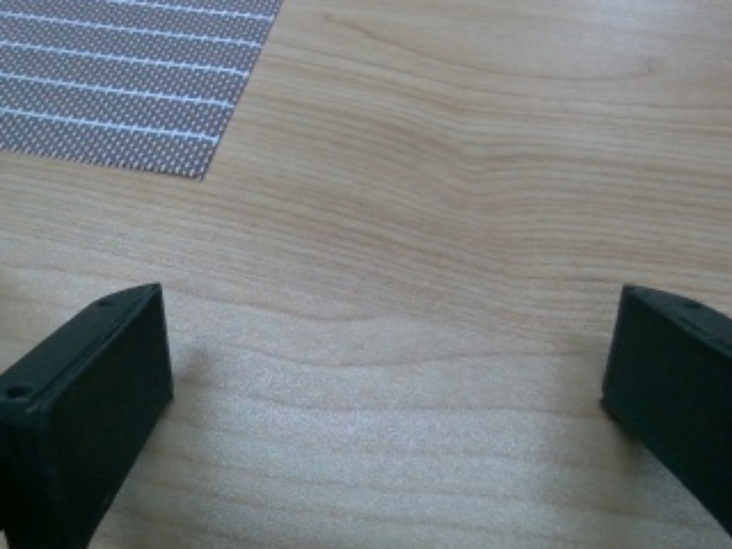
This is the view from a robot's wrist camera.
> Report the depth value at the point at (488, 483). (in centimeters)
9.4 cm
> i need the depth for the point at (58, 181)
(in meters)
0.121 m
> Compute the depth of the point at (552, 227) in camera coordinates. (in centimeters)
12.0 cm
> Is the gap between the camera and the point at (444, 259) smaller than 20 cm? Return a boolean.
True
